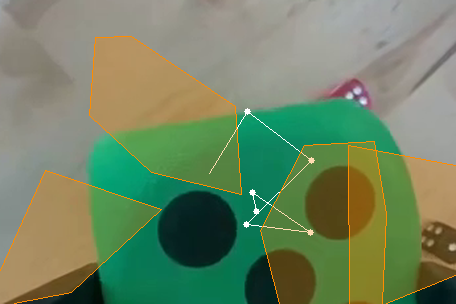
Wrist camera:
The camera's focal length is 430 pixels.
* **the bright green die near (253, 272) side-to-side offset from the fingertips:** 4 millimeters left
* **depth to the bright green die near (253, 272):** 96 millimeters
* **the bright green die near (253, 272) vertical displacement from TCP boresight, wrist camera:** 8 millimeters up
